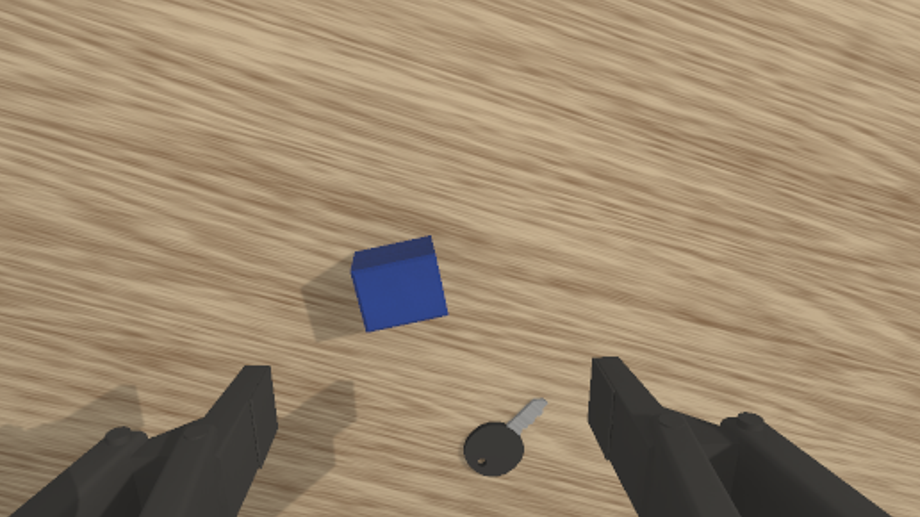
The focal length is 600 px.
[request] After going 6.7 cm forward, am I still short of the key? (yes/no)
[reply] Yes.
[request] Please give the horizontal and the vertical move that line up the jaws with the spot at column 22, row 16. I need it in cm. Answer in a sentence.
[reply] Shift it 13.6 cm to the left and 9.4 cm up.
[request] How far in front of the end effector tip, along its axis, is the block? I need it in cm. Answer in a sentence.
[reply] The block is 6.1 cm ahead.
[request] Aligning with the key. Lateral correction? Vertical correction? I need it in cm. Answer in a sentence.
[reply] The move is 3.1 cm to the right and 7.3 cm down.
